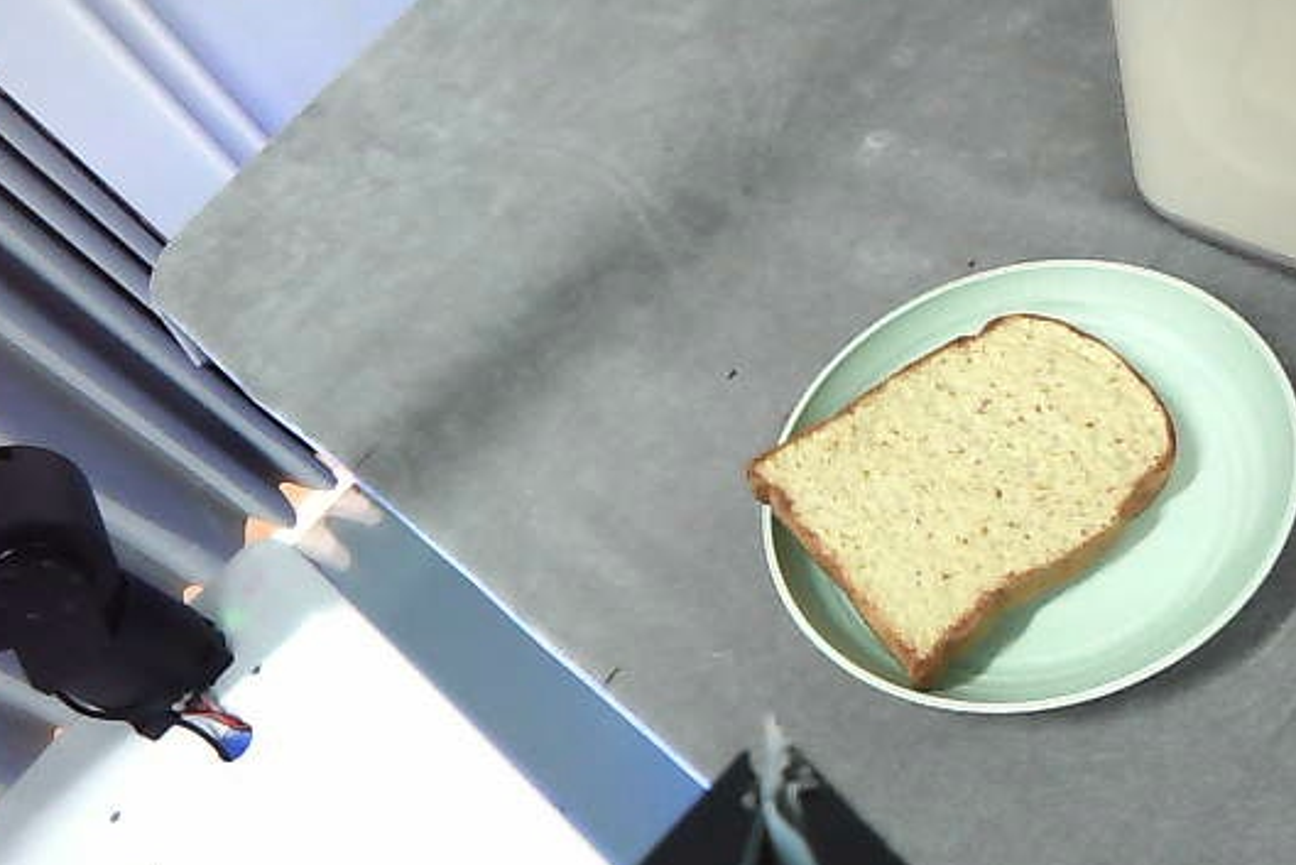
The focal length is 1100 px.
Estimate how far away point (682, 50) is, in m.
0.656
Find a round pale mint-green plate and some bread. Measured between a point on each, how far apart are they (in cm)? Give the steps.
Round pale mint-green plate: pixel (1189, 562), depth ~ 39.0 cm
Bread: pixel (978, 476), depth ~ 41.0 cm
Offset in the image plane ~ 7.7 cm
Depth offset = 41.0 - 39.0 = 2.0 cm
Total distance = sqrt(offset in the image plane**2 + depth offset**2) = sqrt(7.7**2 + 2.0**2) = 8.0 cm
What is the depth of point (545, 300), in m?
0.592
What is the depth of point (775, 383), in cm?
50.7
